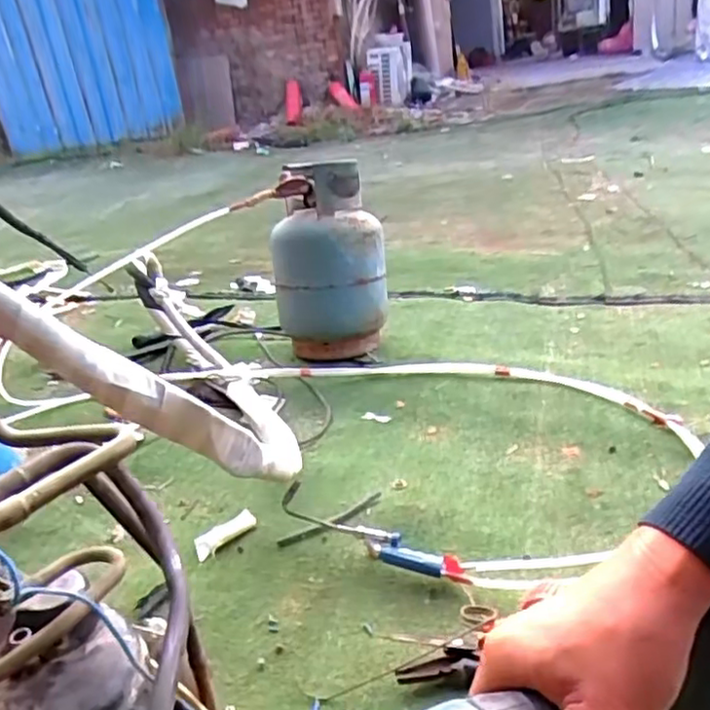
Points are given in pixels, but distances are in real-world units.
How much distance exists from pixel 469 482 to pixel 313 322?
56.1cm

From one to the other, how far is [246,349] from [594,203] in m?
1.696

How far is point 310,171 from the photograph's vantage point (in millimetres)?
1460

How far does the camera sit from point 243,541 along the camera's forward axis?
3.177ft

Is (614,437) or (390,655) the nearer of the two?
(390,655)

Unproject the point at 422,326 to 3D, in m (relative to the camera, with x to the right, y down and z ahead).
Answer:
(0.166, -0.070, 1.673)

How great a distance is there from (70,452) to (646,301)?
164.7 cm

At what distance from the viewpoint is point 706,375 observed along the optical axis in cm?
130.6

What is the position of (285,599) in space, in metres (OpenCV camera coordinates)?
(-0.088, 0.312, 0.864)

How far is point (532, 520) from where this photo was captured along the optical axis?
0.975 metres

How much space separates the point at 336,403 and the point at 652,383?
1.976ft

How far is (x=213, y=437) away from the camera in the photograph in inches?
29.77

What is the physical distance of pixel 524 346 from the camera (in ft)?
5.013

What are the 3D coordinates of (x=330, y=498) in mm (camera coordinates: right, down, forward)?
(-37, 220, 1040)

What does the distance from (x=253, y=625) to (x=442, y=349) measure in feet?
2.741

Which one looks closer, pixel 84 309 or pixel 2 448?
pixel 2 448

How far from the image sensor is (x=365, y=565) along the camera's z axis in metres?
0.893

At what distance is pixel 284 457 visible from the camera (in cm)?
117.8

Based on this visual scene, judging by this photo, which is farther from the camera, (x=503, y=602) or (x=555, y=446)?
(x=555, y=446)

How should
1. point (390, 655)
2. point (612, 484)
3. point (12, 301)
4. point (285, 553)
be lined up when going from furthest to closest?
1. point (612, 484)
2. point (285, 553)
3. point (390, 655)
4. point (12, 301)

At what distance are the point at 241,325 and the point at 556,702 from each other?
152.2cm

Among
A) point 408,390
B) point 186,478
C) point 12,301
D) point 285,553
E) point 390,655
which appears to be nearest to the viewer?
point 12,301

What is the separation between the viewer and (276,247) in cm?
137.0
